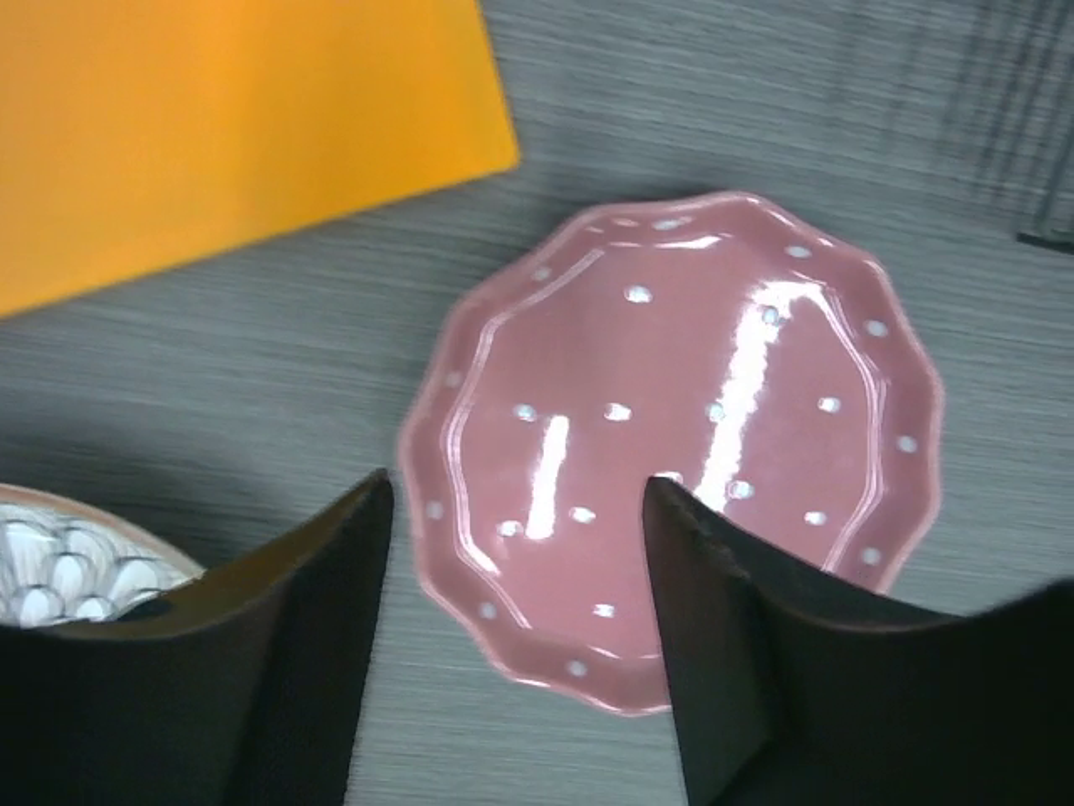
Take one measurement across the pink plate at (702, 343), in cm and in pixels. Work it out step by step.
Real span ≈ 19.3 cm
Edges: (419, 571), (901, 309)
Span in the image = √((901 - 419)² + (571 - 309)²) = 549 px
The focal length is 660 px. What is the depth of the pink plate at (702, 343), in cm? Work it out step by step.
Depth = focal length · real span / span in the image = 660 · 19.3 / 549 = 23.2 cm
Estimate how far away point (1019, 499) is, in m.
0.27
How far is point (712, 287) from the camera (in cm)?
23.2
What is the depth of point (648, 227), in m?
0.22
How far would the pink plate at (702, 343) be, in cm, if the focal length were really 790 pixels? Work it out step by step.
Depth = focal length · real span / span in the image = 790 · 19.3 / 549 = 27.8 cm
